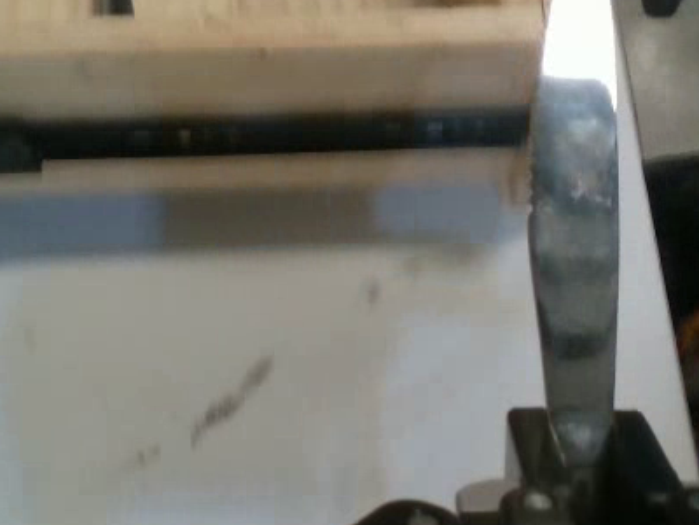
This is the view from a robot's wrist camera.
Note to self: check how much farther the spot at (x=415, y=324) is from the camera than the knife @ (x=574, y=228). 279 mm
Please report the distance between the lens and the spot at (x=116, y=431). 433 mm
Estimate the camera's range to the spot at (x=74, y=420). 435 mm
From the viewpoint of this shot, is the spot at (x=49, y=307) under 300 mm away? no
